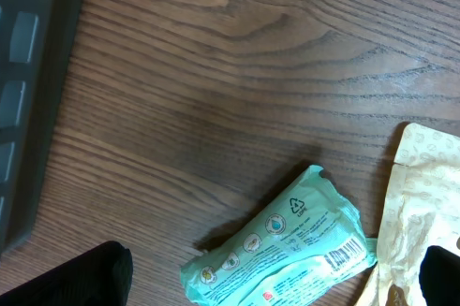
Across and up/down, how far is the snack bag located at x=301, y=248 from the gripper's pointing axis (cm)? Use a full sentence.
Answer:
Aligning the claw with the snack bag located at x=301, y=248 in the end effector's frame takes 1.9cm right and 6.7cm down.
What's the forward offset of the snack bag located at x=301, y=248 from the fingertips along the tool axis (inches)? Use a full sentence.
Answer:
In the pointing direction, the distance still to close between the jaws and the snack bag located at x=301, y=248 is 3.0in.
